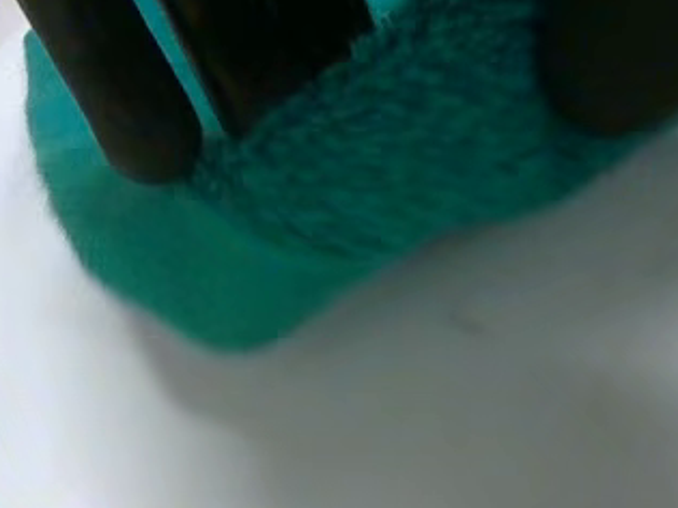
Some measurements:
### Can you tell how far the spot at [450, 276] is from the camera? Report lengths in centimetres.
12.8 centimeters.

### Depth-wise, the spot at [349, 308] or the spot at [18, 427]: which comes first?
The spot at [349, 308].

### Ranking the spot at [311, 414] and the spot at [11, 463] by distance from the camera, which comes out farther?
The spot at [11, 463].

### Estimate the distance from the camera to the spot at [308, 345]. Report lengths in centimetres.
13.5 centimeters.

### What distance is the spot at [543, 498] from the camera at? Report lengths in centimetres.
9.6 centimeters.

